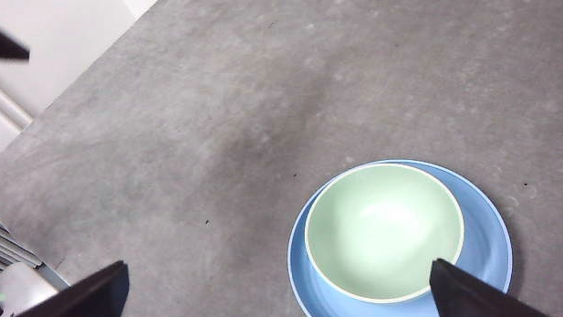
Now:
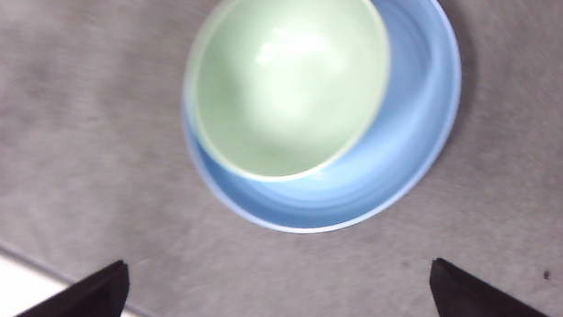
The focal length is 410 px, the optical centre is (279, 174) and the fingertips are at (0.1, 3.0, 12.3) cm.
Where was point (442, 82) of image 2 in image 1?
[496, 274]
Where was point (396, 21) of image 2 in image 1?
[466, 222]
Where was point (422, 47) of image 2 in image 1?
[483, 246]
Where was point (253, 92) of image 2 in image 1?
[346, 236]
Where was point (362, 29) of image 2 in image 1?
[445, 220]
